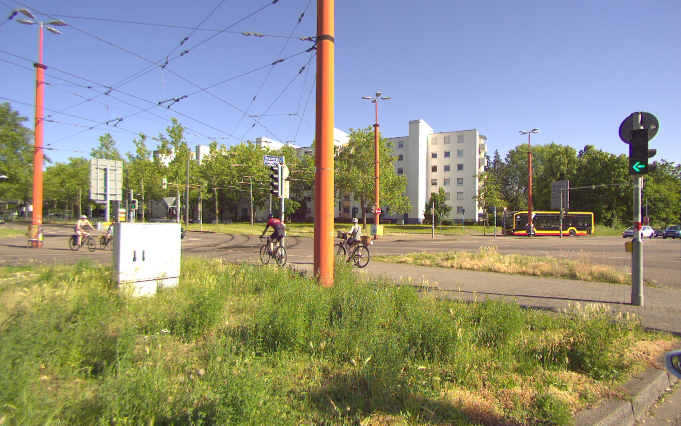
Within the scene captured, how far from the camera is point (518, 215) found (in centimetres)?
4574

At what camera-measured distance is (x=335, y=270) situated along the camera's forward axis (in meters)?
7.59

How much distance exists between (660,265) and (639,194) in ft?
191

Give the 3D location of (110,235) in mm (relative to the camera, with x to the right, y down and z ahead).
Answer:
(-4367, 364, 6567)

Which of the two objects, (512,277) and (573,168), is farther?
(573,168)

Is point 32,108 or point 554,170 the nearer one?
point 32,108

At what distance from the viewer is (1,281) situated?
7.43 metres

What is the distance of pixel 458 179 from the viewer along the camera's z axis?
70797 millimetres

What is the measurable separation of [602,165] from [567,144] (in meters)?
18.5

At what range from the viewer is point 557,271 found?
396 inches

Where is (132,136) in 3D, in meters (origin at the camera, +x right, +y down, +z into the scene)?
(-30.15, -10.90, 50.02)

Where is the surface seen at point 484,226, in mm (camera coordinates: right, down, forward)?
(22843, 1697, 56436)

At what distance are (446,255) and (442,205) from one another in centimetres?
4865

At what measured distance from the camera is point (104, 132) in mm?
55431

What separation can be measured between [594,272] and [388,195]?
44.6m

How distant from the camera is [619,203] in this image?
2331 inches

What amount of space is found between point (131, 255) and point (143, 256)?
20 centimetres

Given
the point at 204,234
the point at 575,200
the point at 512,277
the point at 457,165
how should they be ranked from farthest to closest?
the point at 457,165 → the point at 575,200 → the point at 204,234 → the point at 512,277

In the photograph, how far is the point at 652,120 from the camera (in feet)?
21.4

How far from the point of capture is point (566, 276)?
9.54 meters

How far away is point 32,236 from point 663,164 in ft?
309

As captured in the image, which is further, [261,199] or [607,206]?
[261,199]

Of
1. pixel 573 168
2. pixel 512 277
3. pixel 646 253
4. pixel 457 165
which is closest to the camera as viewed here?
pixel 512 277
